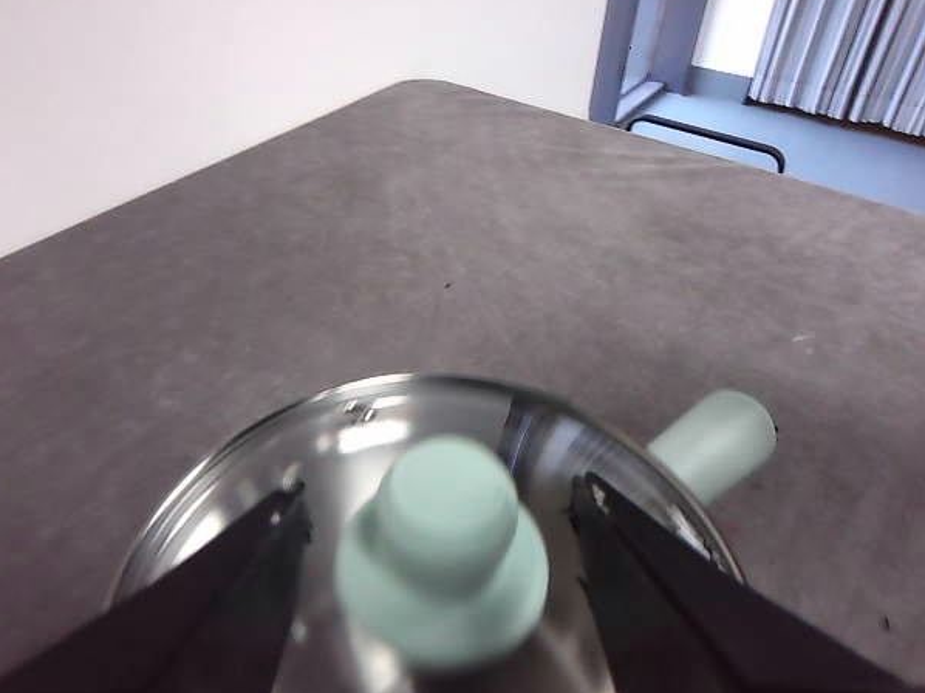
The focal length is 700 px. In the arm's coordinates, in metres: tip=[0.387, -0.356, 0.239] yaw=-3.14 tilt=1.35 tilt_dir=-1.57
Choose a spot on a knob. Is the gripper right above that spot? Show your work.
Knob: at (447, 554)
Spot straight below the gripper: (444, 553)
Gap right in the image ≈ 0.000 m
Gap up in the image ≈ 0.000 m
Image right, in the arm's axes = (cos(yaw), sin(yaw)) = (cos(-3.14), sin(-3.14)) = (-1.000, -0.002)
Image up, in the arm's axes = (-sin(yaw), cos(yaw)) = (0.002, -1.000)
Move = gap right × image right + gap up × image up = 0.000 × (-1.000, -0.002) + 0.000 × (0.002, -1.000) = (0.000, 0.000) m
Target = tip + move = (0.387, -0.356) + (0.000, 0.000) = (0.387, -0.356) m
Distance to move = √(0.000² + 0.000²) = 0.000 m
Lined up (within 0.02 m)? 0.000 < 0.02, so yes
